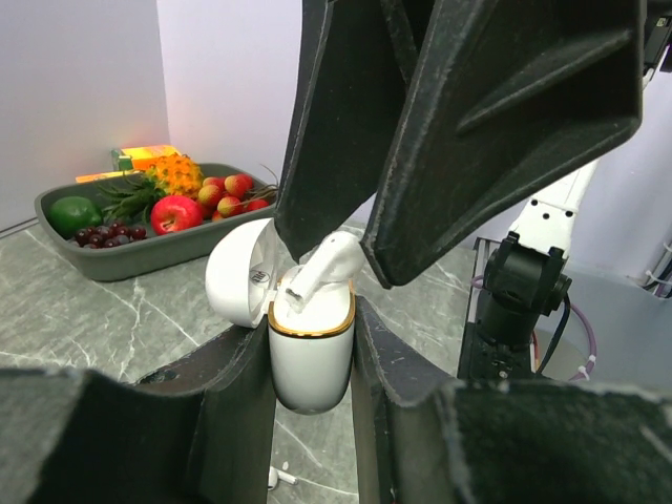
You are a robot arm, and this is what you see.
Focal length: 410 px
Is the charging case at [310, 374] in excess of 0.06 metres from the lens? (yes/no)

Yes.

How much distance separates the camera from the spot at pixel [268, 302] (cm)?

I'd say 11 centimetres.

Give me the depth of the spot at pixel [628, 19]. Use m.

0.09 metres from the camera.

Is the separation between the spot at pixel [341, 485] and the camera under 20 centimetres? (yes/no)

No.

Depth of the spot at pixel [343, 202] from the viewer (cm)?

13 centimetres from the camera.

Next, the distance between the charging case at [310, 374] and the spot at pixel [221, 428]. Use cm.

Around 3 centimetres.

